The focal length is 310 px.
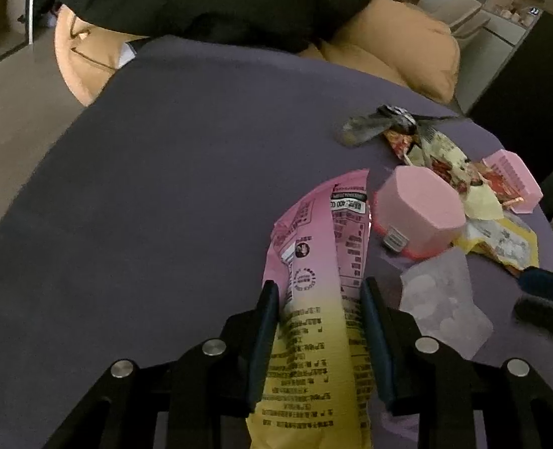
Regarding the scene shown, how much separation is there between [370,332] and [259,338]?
0.114 feet

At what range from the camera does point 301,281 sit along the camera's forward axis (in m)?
0.109

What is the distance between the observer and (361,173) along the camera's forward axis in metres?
0.139

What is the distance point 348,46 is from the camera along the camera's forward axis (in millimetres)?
546

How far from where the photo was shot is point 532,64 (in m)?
0.488

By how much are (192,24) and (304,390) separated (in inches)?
14.77

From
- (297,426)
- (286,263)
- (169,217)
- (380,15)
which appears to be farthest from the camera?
(380,15)

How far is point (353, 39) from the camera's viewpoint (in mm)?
540

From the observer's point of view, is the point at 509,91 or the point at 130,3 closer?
the point at 130,3

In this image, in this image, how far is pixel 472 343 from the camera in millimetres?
158

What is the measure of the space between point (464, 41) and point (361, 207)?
9.043ft

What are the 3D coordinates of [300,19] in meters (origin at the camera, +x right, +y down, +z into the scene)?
(0.024, -0.272, 0.347)

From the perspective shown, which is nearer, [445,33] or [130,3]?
[130,3]

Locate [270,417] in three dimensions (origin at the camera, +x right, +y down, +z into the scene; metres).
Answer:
(-0.004, 0.066, 0.091)

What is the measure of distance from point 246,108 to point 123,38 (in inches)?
9.63

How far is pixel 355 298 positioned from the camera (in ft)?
0.344

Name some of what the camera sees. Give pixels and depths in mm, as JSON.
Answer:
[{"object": "pink-yellow packet", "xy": [316, 333], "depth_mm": 97}]

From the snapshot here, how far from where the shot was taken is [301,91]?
0.989 ft
